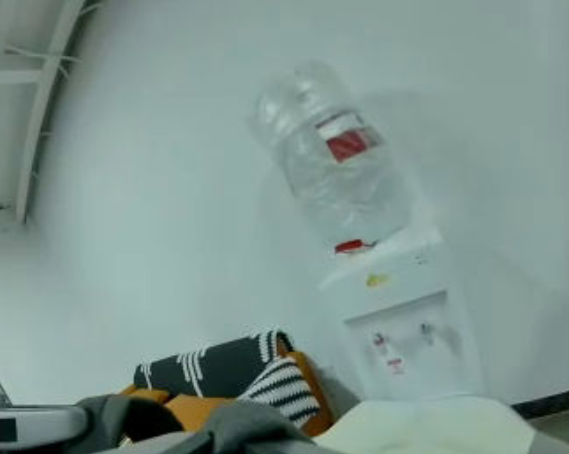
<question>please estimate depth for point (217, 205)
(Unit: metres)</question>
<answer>approximately 1.148 m</answer>
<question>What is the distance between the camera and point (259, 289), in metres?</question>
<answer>approximately 1.127 m</answer>
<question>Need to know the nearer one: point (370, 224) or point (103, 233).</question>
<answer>point (370, 224)</answer>
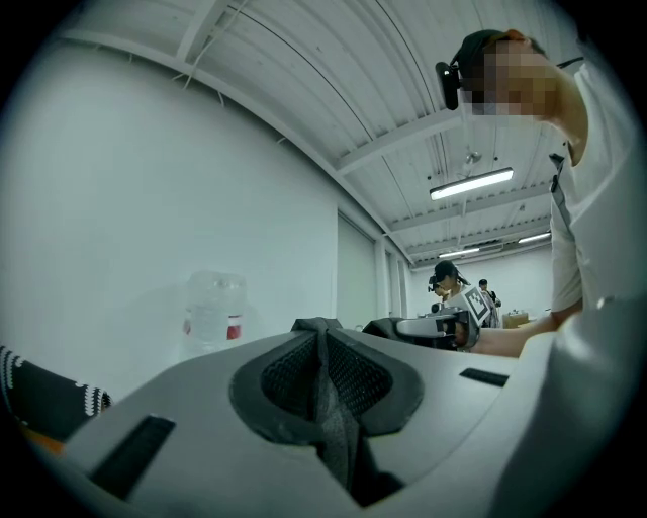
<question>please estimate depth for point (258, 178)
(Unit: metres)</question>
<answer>approximately 1.093 m</answer>
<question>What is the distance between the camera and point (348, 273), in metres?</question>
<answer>approximately 2.095 m</answer>
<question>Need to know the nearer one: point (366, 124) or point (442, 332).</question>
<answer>point (442, 332)</answer>
